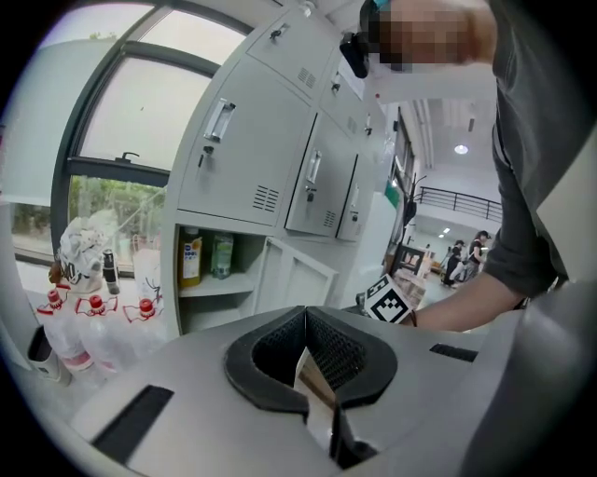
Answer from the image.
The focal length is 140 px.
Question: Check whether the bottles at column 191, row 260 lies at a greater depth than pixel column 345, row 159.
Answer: no

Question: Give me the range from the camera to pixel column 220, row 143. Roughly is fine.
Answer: 10 inches

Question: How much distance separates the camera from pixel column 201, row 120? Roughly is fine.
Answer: 8 inches

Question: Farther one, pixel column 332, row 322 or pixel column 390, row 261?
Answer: pixel column 390, row 261

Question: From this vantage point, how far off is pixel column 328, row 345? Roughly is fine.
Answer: 3 inches

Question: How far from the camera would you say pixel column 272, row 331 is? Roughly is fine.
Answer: 3 inches

